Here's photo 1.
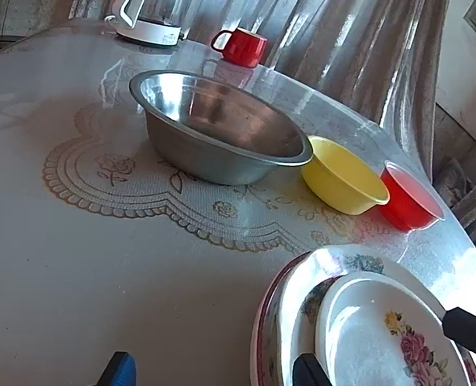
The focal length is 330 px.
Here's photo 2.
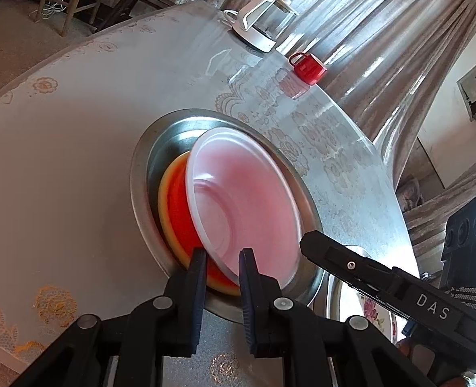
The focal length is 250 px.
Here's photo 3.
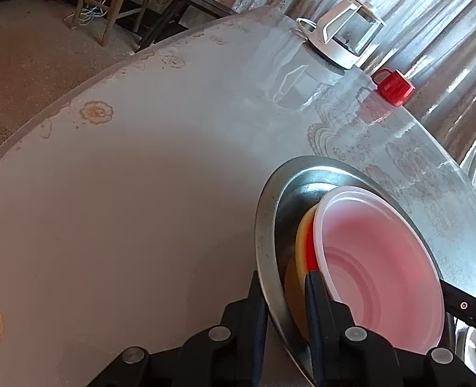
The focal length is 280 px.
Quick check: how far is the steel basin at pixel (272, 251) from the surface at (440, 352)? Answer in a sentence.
The Euclidean distance from the steel basin at pixel (272, 251) to the surface at (440, 352) measures 3.0 in.
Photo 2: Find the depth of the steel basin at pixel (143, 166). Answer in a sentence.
Judging by eye, the steel basin at pixel (143, 166) is 5.3 in from the camera.
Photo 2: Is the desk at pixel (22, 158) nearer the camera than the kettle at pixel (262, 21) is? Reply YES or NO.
YES
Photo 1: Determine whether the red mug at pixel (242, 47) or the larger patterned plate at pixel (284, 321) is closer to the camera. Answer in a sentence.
From the camera's viewpoint, the closer of the red mug at pixel (242, 47) and the larger patterned plate at pixel (284, 321) is the larger patterned plate.
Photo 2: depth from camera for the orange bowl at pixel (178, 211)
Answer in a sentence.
The camera is separated from the orange bowl at pixel (178, 211) by 4.9 in.
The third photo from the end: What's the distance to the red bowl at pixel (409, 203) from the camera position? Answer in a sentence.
Seen from the camera, the red bowl at pixel (409, 203) lies at a depth of 14.7 in.
